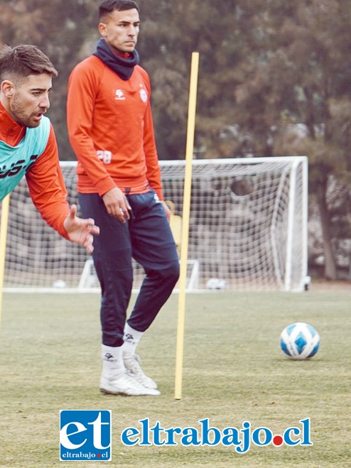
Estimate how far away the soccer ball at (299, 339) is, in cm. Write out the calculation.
Edge pixels: (279, 340), (320, 340)
Physical size ≈ 29.6 cm
Apparent size = 320 - 279 = 41 px
Focal length ≈ 1990 px
Depth = focal length × physical size / apparent size = 1990 × 29.6 / 41 = 1436.7 cm
